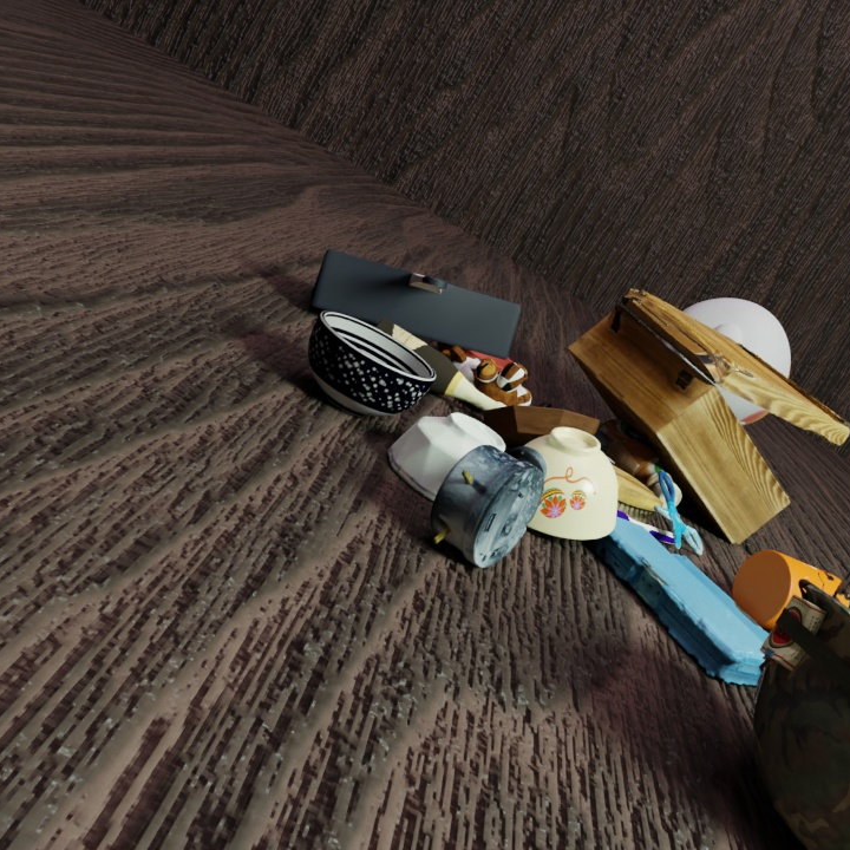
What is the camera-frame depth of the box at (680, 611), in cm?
102.2
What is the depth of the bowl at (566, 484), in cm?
100.9
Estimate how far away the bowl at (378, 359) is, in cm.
100.7
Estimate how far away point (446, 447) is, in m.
0.923
